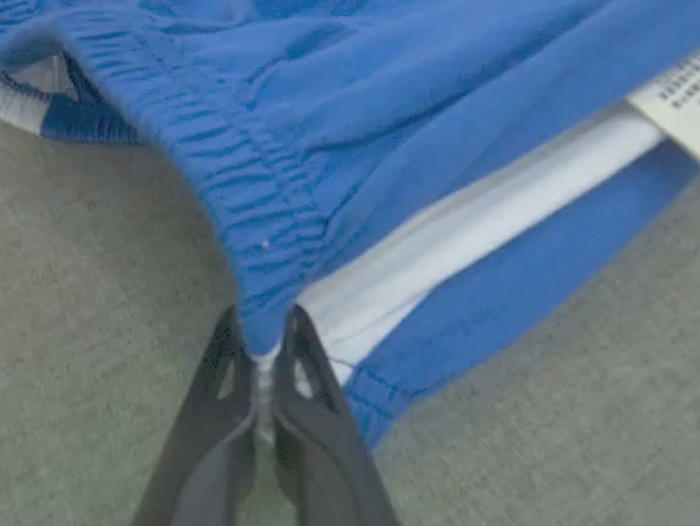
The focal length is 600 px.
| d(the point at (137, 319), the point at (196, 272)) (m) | 0.019 |
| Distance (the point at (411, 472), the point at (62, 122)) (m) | 0.130 |
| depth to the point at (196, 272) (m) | 0.144 |
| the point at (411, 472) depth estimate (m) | 0.123 |
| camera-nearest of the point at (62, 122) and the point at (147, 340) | point at (147, 340) |
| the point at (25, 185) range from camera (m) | 0.157 |
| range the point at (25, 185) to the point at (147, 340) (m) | 0.065 |
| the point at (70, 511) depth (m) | 0.110 |
